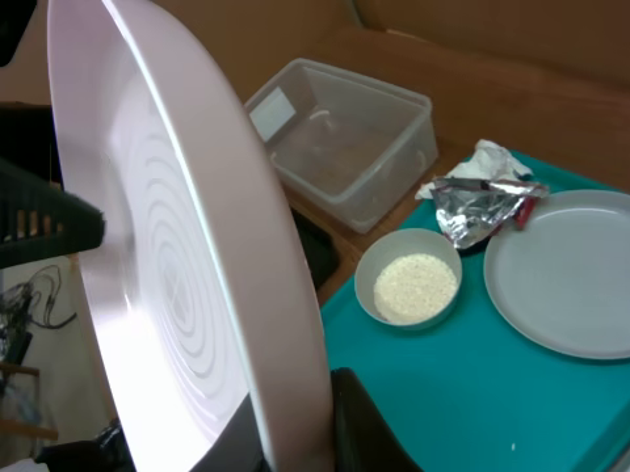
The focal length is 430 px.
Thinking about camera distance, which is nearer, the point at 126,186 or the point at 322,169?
the point at 126,186

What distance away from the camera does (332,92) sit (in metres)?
0.708

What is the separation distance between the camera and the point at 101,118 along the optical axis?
16.1 cm

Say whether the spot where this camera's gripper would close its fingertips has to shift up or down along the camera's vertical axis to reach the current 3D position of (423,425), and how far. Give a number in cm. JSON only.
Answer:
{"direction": "down", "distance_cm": 15.4}

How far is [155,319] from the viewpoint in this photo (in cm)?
18.5

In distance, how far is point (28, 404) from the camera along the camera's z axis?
2009mm

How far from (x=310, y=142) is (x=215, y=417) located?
2.082ft

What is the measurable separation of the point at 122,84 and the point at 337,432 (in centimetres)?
12.9

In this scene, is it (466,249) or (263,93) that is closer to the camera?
(466,249)

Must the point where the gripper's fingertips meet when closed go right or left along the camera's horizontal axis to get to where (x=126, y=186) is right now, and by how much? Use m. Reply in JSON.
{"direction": "left", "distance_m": 0.075}

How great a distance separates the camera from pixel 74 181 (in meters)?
0.184

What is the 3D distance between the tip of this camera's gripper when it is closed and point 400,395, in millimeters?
389

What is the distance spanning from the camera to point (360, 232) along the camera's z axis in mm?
583

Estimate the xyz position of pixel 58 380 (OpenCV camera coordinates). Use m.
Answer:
(-1.237, 0.699, 2.015)

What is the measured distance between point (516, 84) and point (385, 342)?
0.423m

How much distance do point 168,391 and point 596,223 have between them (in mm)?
459

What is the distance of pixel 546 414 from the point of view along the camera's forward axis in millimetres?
384

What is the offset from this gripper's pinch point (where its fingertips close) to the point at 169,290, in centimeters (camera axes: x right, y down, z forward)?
(-5.5, -1.3, 7.1)

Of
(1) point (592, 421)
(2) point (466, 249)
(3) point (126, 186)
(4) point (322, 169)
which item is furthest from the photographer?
(4) point (322, 169)

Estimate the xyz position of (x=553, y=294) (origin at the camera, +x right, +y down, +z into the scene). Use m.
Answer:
(0.242, 0.059, 0.435)

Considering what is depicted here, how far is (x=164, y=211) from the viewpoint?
0.149m

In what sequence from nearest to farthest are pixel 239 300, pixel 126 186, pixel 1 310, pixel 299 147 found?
pixel 239 300 → pixel 126 186 → pixel 299 147 → pixel 1 310

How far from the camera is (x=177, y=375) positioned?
177 millimetres

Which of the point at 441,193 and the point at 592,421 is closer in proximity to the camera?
the point at 592,421

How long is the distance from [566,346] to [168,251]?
392 millimetres

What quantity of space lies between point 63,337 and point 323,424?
100.21 inches

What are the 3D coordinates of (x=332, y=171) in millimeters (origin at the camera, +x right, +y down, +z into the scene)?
(28, -104, 679)
